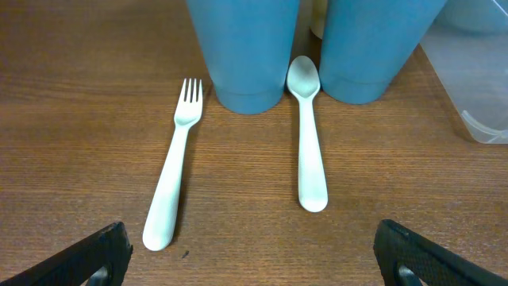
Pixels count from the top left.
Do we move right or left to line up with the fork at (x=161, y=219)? left
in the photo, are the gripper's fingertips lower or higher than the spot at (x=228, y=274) higher
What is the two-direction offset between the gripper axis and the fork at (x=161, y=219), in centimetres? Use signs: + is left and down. [6.8, 6.2]
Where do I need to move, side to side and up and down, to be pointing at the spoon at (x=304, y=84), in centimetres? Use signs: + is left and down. [-5.0, -1.2]
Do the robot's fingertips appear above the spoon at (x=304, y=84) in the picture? no
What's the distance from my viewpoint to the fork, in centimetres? 19.0
